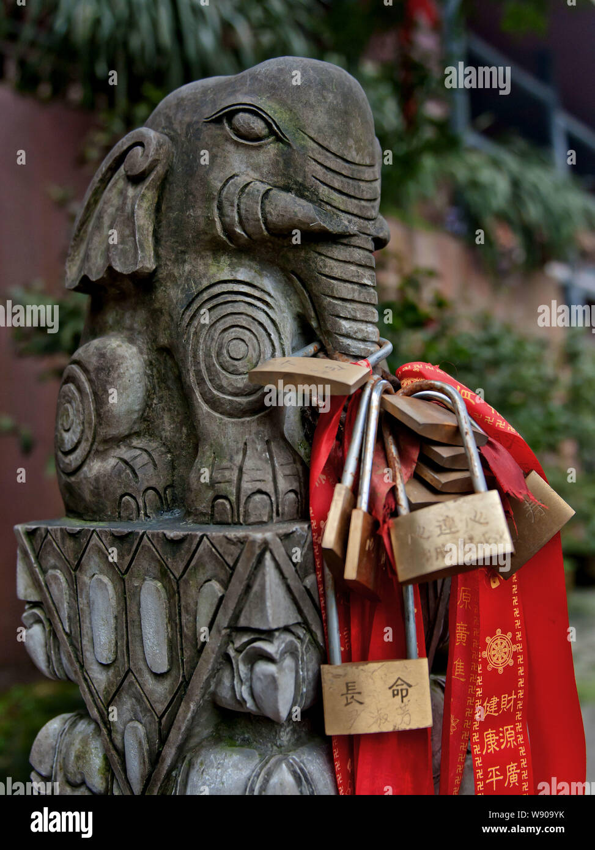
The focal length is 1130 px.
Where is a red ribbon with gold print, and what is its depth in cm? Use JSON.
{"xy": [509, 649], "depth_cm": 56.3}
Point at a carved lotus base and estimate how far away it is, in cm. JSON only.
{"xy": [177, 657], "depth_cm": 56.1}
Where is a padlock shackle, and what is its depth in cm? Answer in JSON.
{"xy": [401, 512], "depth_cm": 51.8}
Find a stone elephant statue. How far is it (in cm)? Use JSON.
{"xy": [218, 291], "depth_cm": 57.9}
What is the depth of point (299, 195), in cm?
58.0
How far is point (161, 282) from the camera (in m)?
0.601
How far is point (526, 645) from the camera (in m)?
0.571
